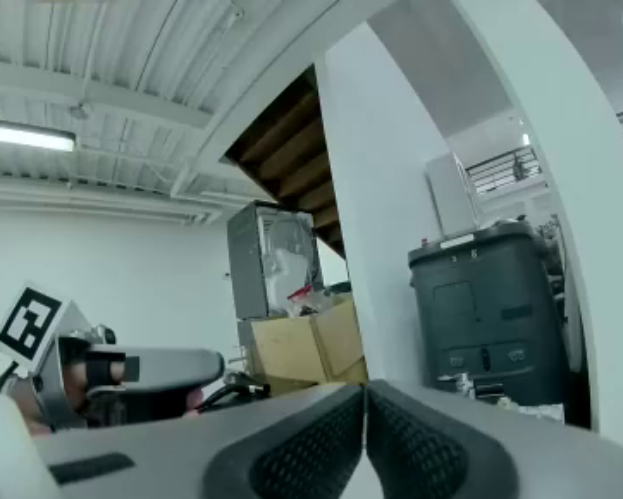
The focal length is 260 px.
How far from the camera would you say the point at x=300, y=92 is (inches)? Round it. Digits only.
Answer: 74
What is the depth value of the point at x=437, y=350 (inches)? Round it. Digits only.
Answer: 36
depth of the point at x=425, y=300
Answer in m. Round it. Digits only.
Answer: 0.98
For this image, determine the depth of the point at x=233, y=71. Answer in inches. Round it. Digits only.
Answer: 68
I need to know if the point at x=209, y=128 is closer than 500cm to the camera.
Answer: yes
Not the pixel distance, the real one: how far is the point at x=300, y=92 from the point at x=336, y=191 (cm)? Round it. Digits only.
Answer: 114
